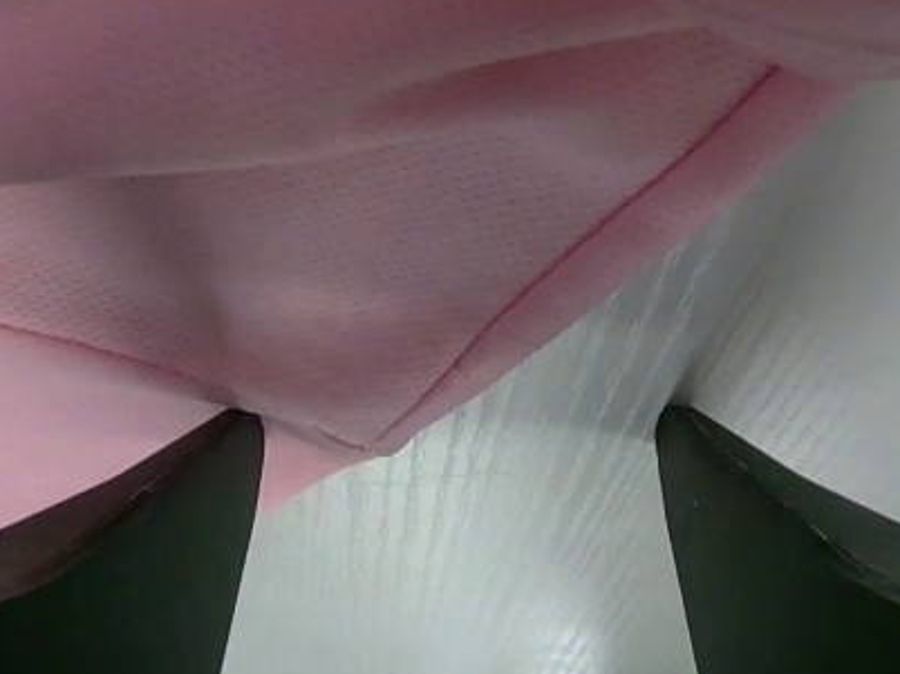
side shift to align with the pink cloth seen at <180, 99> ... left 30 mm
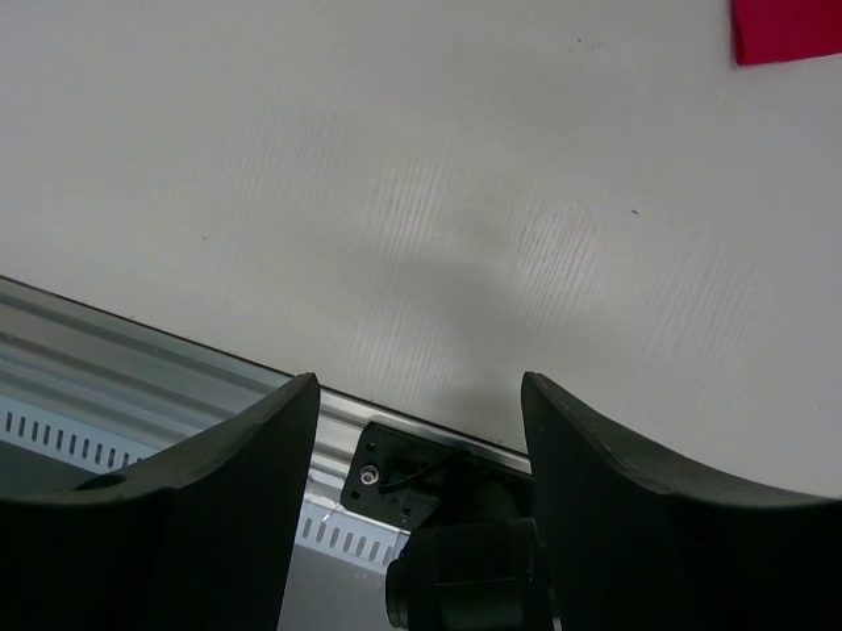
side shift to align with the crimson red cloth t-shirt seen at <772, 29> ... right 205 mm
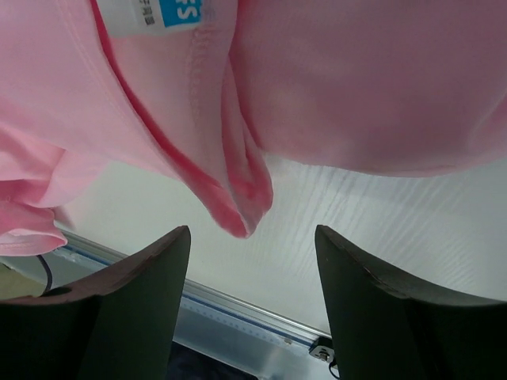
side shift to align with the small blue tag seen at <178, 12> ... left 20 mm
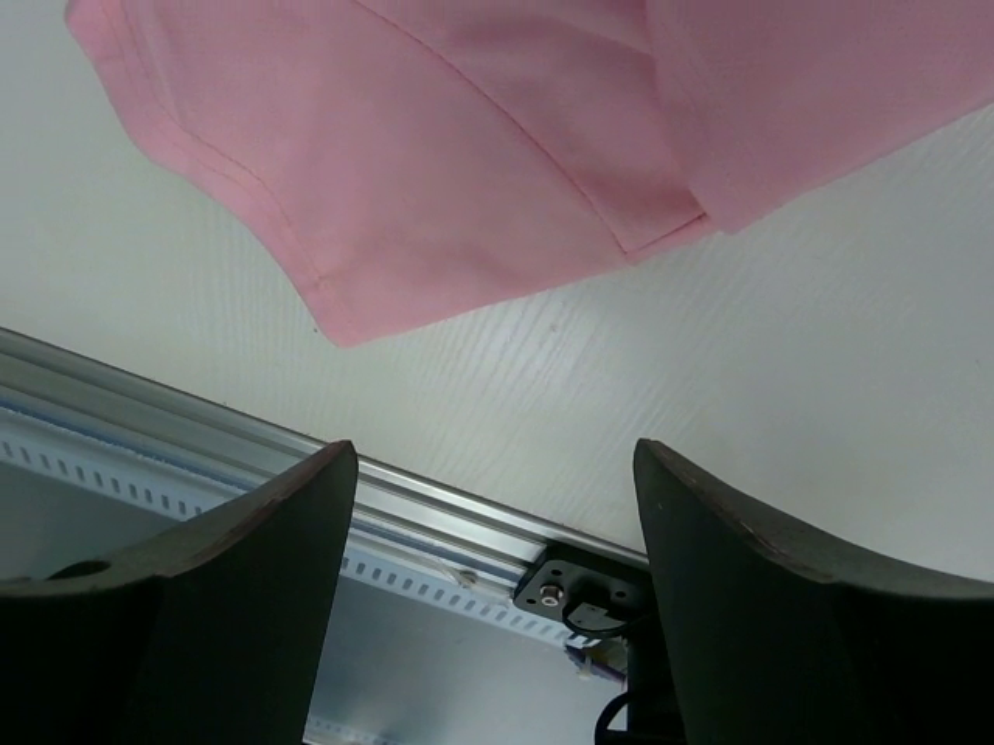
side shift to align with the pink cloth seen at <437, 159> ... left 19 mm
